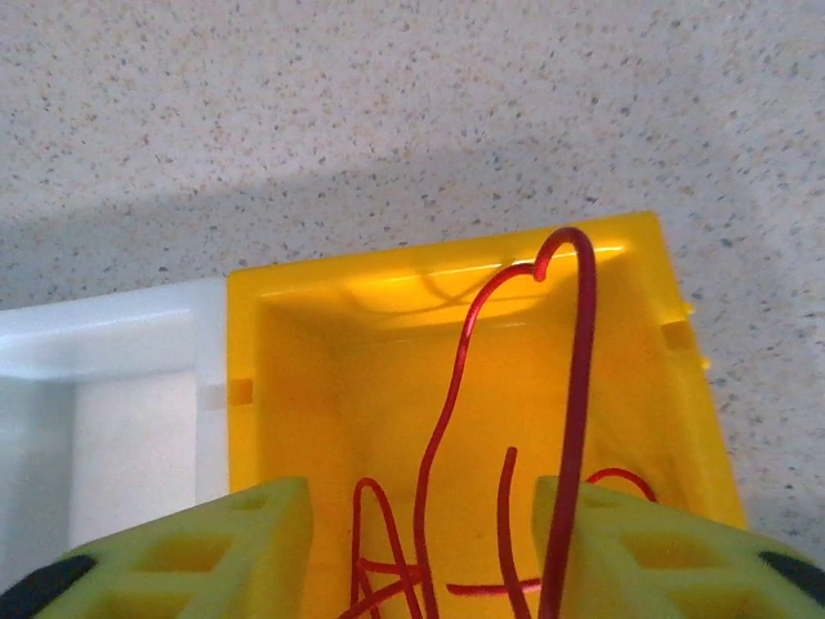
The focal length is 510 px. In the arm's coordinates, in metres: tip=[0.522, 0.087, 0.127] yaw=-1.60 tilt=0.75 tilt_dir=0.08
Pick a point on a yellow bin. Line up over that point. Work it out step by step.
Yellow bin: at (342, 342)
Spot straight below the gripper: (449, 481)
Gap right in the picture: about -0.041 m
Gap up in the picture: about 0.053 m
Picture right, in the arm's axes = (cos(yaw), sin(yaw)) = (cos(-1.60), sin(-1.60)) = (-0.029, -1.000)
Picture up, in the arm's axes = (-sin(yaw), cos(yaw)) = (1.000, -0.029)
Move = gap right * picture right + gap up * picture up = -0.041 * (-0.029, -1.000) + 0.053 * (1.000, -0.029) = (0.054, 0.039) m
New position = tip + move = (0.522, 0.087) + (0.054, 0.039) = (0.576, 0.126) m
Distance to move = sqrt(0.054^2 + 0.039^2) = 0.067 m
Lined up before moving (within 0.02 m)? 0.067 >= 0.02, so no
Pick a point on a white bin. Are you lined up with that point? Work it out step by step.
White bin: at (112, 381)
Spot straight below the gripper: (449, 481)
Gap right in the picture: about -0.146 m
Gap up in the picture: about 0.042 m
Picture right, in the arm's axes = (cos(yaw), sin(yaw)) = (cos(-1.60), sin(-1.60)) = (-0.029, -1.000)
Picture up, in the arm's axes = (-sin(yaw), cos(yaw)) = (1.000, -0.029)
Move = gap right * picture right + gap up * picture up = -0.146 * (-0.029, -1.000) + 0.042 * (1.000, -0.029) = (0.046, 0.145) m
New position = tip + move = (0.522, 0.087) + (0.046, 0.145) = (0.568, 0.232) m
Distance to move = sqrt(0.046^2 + 0.145^2) = 0.152 m
Lined up (within 0.02 m)? 0.152 >= 0.02, so no
